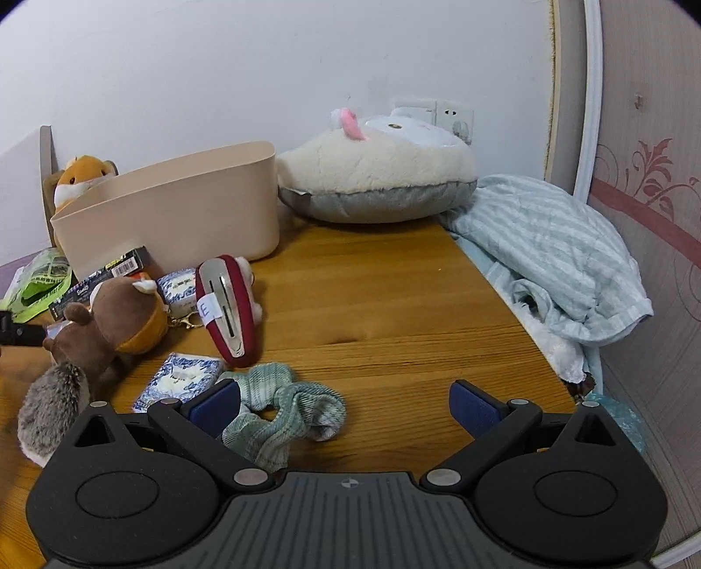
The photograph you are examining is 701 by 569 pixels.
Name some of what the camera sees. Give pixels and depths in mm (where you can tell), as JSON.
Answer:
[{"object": "blue-patterned packet", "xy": [184, 377], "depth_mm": 206}, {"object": "white slipper plush", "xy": [376, 171], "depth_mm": 346}, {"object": "green scrunchie", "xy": [280, 416]}, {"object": "red hair clip", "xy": [228, 311], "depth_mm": 250}, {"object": "striped cloth", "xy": [547, 254], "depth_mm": 364}]

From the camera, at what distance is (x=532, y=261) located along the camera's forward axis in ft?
1.22

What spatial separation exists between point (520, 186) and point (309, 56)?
45.4 centimetres

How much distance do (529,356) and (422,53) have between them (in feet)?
1.97

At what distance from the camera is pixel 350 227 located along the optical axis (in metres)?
0.44

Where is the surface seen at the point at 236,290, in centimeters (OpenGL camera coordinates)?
(-9.3, 1.3, -26.1)

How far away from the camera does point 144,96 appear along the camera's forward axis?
0.47m

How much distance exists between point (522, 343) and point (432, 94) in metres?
0.55

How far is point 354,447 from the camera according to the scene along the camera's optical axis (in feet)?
0.60

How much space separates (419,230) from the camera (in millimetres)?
427

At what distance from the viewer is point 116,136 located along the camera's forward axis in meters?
0.50

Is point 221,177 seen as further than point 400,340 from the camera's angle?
Yes

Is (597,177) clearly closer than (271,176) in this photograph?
No

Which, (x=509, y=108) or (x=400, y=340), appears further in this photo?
(x=509, y=108)

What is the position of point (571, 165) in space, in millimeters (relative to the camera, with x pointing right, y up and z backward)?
(560, 353, -631)

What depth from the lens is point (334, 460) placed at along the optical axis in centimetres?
17.6

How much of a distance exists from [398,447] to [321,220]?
1.074 feet

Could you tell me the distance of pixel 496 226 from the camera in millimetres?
427
